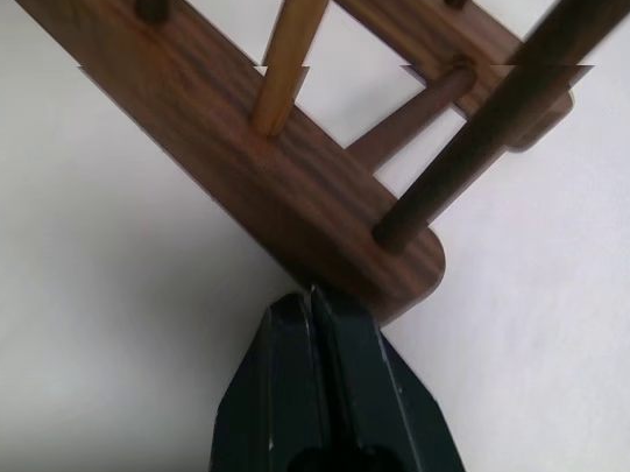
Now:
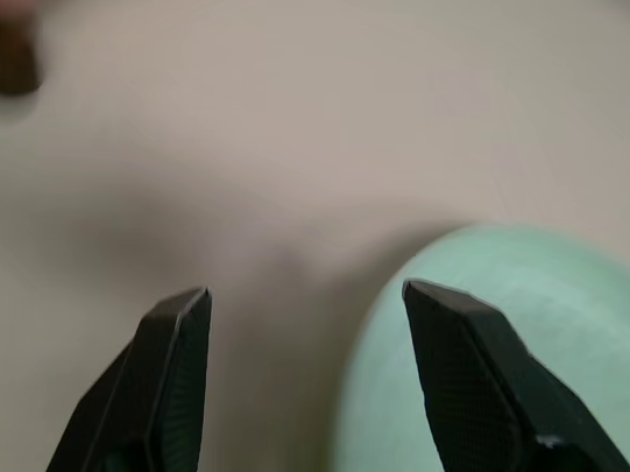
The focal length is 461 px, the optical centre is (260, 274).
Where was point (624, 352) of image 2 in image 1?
out of view
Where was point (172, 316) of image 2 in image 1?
on the gripper
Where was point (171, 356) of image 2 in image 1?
on the gripper
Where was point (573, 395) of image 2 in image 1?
on the gripper
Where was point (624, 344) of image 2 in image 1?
out of view
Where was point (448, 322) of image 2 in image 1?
on the gripper
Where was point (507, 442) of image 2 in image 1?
on the gripper
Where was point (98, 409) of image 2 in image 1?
on the gripper
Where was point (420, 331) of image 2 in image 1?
on the gripper
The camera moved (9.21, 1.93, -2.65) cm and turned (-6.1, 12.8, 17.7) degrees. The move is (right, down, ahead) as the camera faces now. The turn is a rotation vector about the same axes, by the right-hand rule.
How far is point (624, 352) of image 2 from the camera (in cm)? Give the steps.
In image 1: out of view, so can't triangulate
Depth by eye: about 19.7 cm
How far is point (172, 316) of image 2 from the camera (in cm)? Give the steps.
In image 1: it moves with the camera, so can't triangulate
Depth by eye: about 7.7 cm
